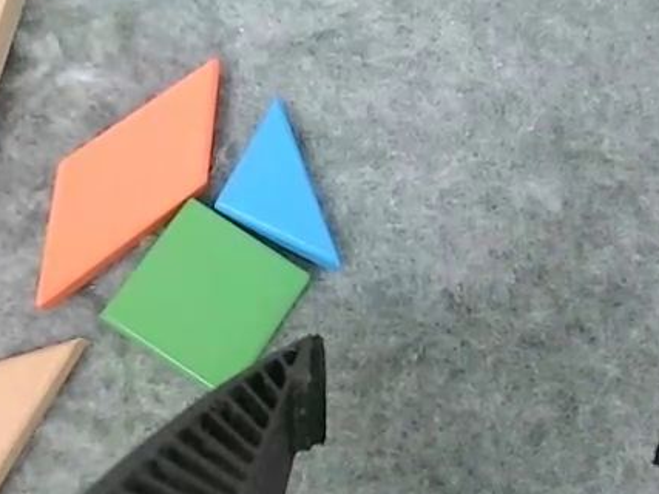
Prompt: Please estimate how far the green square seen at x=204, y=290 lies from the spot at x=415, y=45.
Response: about 9.2cm

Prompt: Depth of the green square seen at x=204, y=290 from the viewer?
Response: about 16.8cm

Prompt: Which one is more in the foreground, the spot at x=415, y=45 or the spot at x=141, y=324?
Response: the spot at x=141, y=324

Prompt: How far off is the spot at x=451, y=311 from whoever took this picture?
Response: about 18.0cm

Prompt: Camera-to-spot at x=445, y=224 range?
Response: about 18.5cm

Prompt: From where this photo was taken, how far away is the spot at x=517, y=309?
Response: about 18.2cm

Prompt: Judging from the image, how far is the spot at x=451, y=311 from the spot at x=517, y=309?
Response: about 1.8cm

